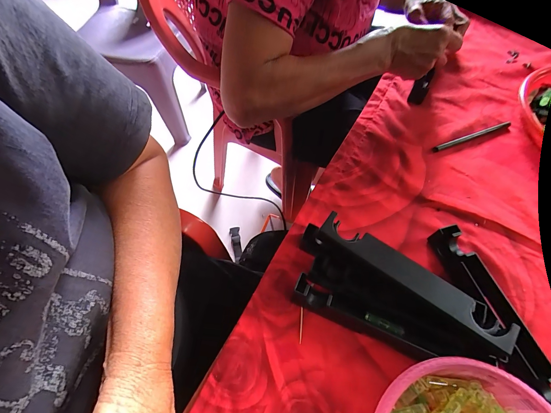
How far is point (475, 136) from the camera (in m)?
0.429
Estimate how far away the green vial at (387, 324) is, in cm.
29.0
